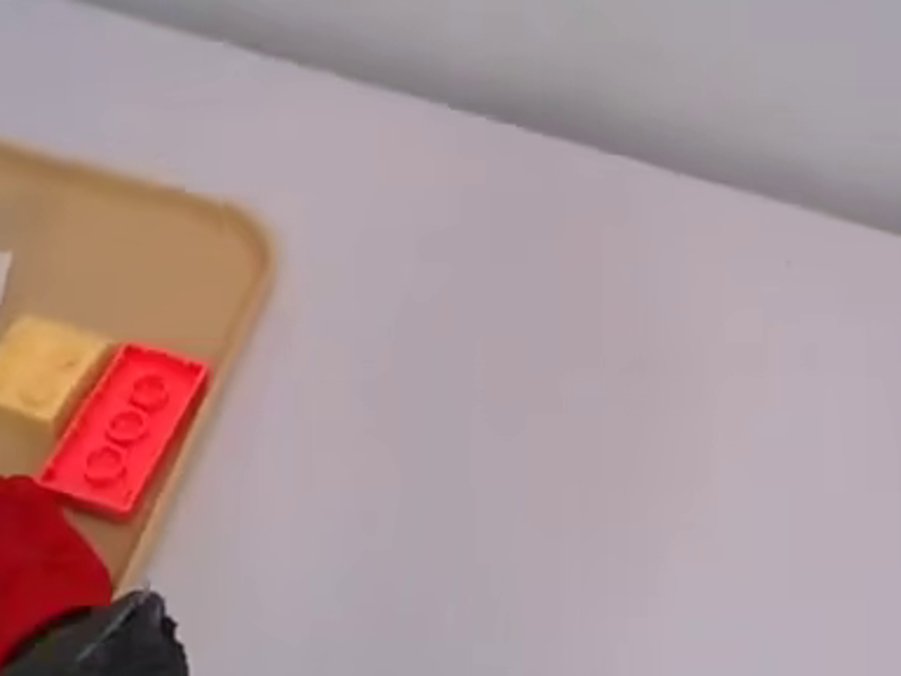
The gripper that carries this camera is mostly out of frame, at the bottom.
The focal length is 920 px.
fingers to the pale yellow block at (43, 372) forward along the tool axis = 20.1 centimetres
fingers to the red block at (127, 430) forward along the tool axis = 19.6 centimetres
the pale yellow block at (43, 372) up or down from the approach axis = down
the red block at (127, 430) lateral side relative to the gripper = left
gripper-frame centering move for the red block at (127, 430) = left by 14.4 centimetres, then down by 10.3 centimetres
